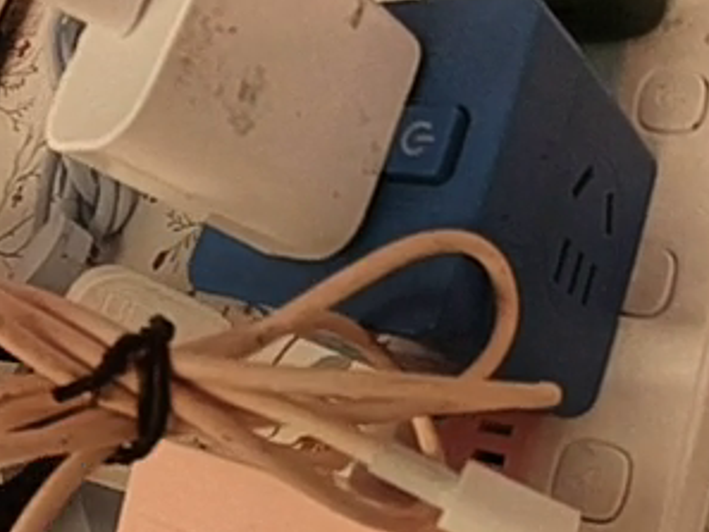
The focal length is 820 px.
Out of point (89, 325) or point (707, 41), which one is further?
point (707, 41)

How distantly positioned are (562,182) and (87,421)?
0.084 meters

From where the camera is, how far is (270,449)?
8.9 cm

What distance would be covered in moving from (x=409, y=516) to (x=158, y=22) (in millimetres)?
73

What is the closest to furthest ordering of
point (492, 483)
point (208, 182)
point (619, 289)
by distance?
1. point (492, 483)
2. point (208, 182)
3. point (619, 289)

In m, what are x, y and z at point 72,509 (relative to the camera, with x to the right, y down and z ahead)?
(-0.093, 0.077, 0.247)

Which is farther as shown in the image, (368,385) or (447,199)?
(447,199)

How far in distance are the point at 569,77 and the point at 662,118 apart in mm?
48

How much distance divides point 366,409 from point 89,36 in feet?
0.218

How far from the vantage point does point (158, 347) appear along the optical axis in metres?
0.085

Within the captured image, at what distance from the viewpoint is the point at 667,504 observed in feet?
0.451

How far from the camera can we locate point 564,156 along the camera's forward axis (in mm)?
130

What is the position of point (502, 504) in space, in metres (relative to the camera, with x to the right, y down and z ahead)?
(0.016, 0.025, 0.082)

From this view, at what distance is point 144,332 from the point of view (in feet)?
0.280

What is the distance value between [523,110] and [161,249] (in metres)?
0.214

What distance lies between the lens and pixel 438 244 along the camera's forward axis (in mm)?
106

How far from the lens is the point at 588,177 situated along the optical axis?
0.138 meters

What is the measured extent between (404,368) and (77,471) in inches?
2.20

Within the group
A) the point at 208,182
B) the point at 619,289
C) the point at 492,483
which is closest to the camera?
the point at 492,483

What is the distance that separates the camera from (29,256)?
0.305 metres

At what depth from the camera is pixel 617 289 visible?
153 mm

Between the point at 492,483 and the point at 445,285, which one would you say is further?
the point at 445,285

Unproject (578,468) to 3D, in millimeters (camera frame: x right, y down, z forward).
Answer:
(44, 39, 151)
